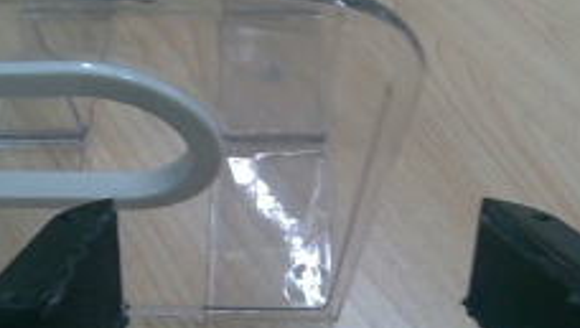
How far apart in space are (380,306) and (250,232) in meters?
0.055

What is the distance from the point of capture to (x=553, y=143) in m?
0.239

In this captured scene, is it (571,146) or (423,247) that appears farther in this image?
(571,146)

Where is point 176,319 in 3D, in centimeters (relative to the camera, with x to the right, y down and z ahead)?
(-4.1, 5.5, 19.2)

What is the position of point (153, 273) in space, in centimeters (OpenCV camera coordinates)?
(-5.1, 4.1, 20.1)

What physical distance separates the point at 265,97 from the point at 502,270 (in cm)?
17.2

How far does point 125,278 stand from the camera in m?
0.199

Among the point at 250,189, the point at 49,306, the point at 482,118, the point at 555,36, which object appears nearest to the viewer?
the point at 49,306

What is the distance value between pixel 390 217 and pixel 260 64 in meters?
0.094

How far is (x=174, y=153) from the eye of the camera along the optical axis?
230 mm

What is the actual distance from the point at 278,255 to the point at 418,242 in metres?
0.053

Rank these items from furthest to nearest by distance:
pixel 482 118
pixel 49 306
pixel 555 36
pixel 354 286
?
pixel 555 36, pixel 482 118, pixel 354 286, pixel 49 306

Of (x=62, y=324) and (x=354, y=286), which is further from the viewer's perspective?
(x=354, y=286)

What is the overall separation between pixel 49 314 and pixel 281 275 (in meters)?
0.142

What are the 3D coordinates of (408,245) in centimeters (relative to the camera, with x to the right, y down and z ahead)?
(4.4, 3.1, 21.1)

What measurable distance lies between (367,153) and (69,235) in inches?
6.48

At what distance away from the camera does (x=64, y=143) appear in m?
0.231

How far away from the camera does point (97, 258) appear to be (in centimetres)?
8.3

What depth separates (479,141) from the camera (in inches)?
9.38

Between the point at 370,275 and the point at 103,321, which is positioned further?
the point at 370,275

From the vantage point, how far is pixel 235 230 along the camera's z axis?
212 millimetres

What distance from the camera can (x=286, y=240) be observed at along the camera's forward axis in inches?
8.28

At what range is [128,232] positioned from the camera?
0.689 feet
